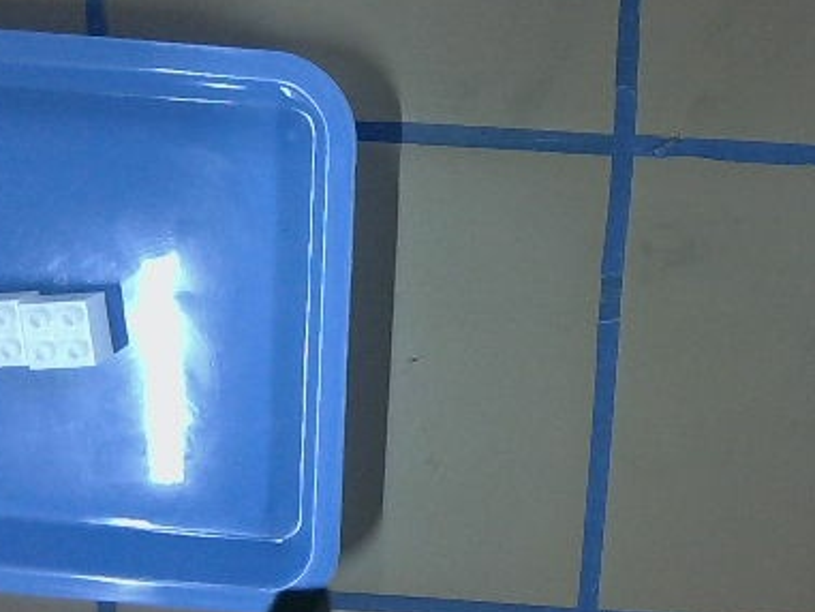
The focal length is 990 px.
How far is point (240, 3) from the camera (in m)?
0.46
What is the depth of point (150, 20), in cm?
45.7
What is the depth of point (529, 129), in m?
0.46
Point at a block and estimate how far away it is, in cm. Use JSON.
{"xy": [67, 332], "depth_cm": 46.4}
